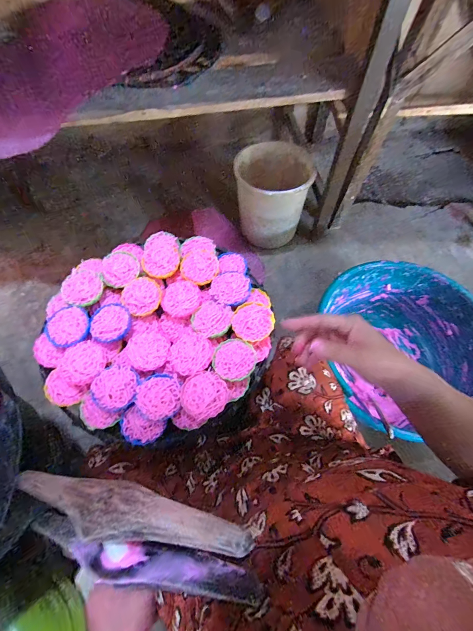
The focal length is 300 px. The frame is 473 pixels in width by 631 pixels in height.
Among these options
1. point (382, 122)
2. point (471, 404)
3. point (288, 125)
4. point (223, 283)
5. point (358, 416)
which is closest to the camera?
point (471, 404)

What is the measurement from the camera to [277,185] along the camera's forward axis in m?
1.027

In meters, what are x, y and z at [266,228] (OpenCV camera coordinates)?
(0.093, -0.269, 0.922)

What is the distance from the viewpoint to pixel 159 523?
0.889 feet

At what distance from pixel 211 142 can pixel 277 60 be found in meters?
0.605

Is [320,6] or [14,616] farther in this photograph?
[320,6]

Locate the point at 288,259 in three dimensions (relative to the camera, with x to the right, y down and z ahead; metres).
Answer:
(0.175, -0.187, 0.998)

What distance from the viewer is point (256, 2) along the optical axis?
0.620 metres

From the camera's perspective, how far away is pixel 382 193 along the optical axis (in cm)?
124.1

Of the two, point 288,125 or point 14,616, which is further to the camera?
point 288,125

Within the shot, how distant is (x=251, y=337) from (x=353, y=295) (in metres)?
0.571

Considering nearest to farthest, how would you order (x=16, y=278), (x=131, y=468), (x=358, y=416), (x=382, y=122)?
(x=131, y=468)
(x=358, y=416)
(x=382, y=122)
(x=16, y=278)

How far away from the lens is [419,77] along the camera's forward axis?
636 mm

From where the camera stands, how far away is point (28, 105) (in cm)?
78.2

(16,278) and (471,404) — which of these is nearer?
(471,404)

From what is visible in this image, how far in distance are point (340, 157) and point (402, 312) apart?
46.8cm

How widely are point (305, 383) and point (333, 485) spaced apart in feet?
0.907

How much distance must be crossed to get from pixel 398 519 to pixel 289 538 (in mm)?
97

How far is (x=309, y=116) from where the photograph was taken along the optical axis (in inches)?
46.00

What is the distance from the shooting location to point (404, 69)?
630 millimetres

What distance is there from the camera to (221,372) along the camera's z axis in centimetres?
40.3

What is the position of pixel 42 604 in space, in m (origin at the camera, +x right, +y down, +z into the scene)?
(-0.338, 0.502, 0.515)

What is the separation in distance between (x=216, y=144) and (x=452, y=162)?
93.2 centimetres
